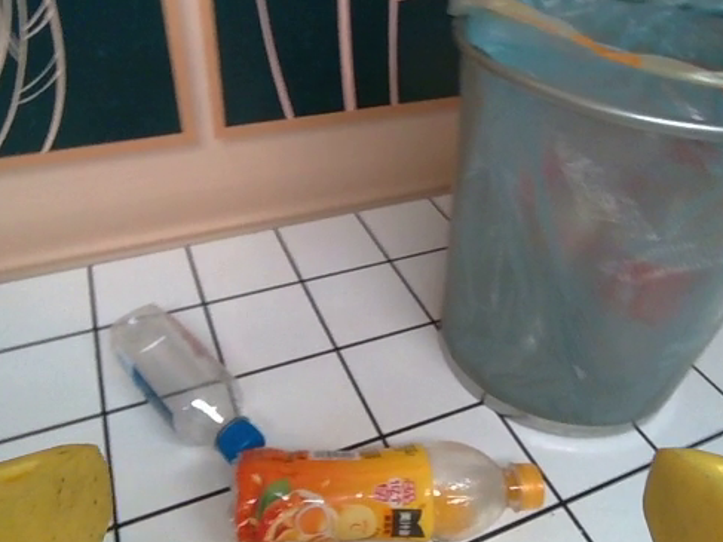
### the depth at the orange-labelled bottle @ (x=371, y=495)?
approximately 36.5cm

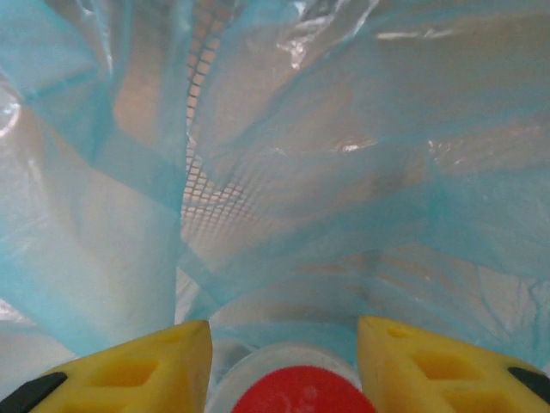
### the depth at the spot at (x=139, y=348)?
approximately 7.3cm

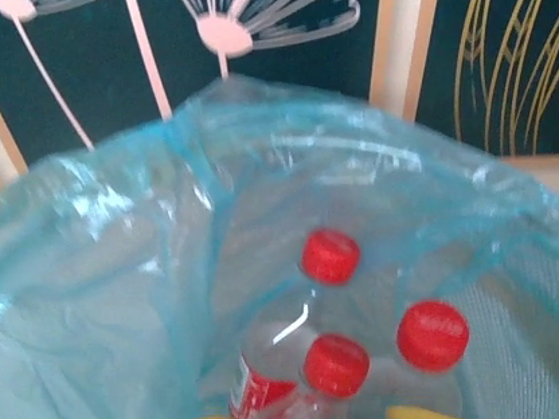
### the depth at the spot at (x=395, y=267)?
approximately 27.0cm

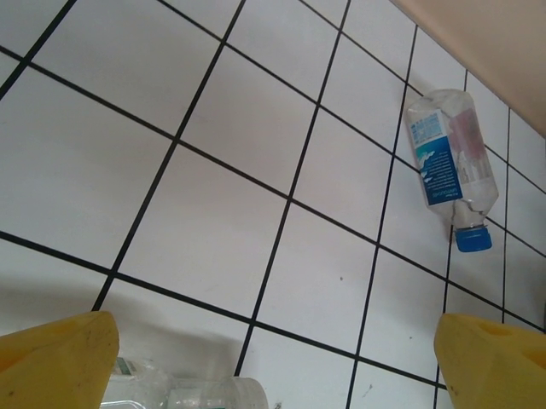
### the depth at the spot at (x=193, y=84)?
approximately 25.7cm

